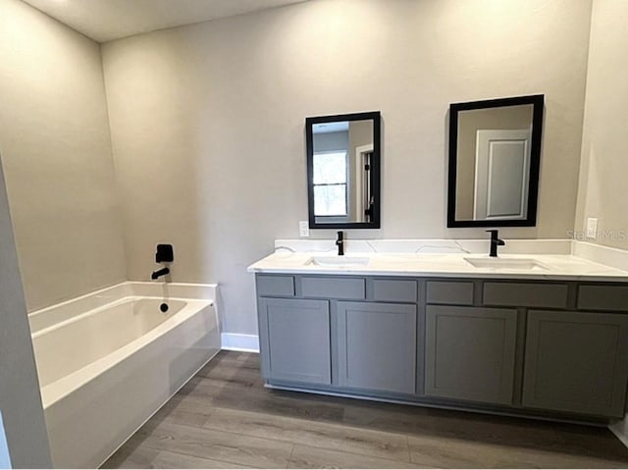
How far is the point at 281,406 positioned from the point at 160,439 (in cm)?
70

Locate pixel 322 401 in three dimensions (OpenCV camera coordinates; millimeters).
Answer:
(55, 1099, 2006)

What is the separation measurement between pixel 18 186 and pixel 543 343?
3.35 metres

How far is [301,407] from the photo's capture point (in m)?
1.96

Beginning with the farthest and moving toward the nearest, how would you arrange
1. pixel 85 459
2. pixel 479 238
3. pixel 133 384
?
1. pixel 479 238
2. pixel 133 384
3. pixel 85 459

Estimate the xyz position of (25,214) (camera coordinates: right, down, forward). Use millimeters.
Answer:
(-1948, -139, 2053)

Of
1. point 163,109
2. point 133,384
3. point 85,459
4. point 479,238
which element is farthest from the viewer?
point 163,109

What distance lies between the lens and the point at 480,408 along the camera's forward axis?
1.85 meters

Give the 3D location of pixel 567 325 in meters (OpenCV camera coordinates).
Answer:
(1.35, 0.48, 1.62)

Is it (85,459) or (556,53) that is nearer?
(85,459)

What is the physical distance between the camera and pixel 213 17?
235 cm

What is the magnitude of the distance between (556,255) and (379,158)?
1361mm

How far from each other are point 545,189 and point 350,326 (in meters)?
1.58

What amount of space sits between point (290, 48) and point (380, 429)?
2.63 m

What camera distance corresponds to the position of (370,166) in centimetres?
224

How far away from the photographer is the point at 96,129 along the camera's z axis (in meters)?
2.58

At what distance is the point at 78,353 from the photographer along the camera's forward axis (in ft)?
7.54

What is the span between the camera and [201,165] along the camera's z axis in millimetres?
2562

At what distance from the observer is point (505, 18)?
1.94m

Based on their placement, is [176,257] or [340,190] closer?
[340,190]

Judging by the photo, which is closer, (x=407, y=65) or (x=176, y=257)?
(x=407, y=65)

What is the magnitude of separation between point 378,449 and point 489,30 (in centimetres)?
261

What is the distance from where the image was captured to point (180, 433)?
5.78 feet
